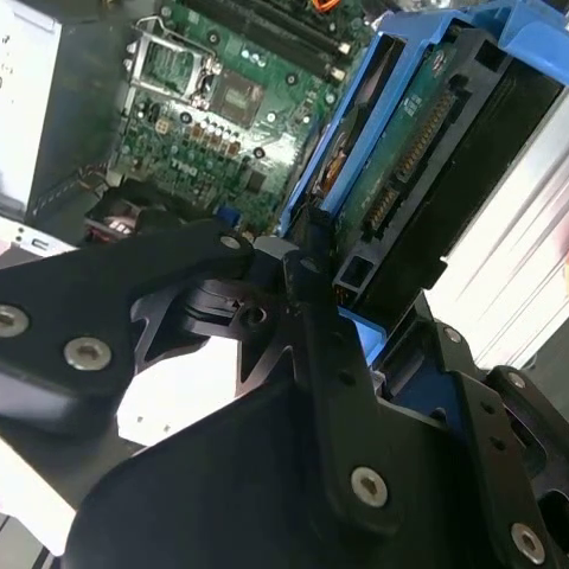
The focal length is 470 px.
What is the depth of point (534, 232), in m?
0.515
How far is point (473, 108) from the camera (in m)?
0.106
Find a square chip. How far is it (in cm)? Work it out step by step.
Position in the image: (236, 100)
Edges: (215, 87), (257, 109)
Apparent span = √((257 - 215)² + (109 - 87)²) = 47 px
Physical span ≈ 4.2 cm
Depth = focal length · physical span / apparent span = 470 · 4.2 / 47 = 42.0 cm
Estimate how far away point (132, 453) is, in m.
0.067
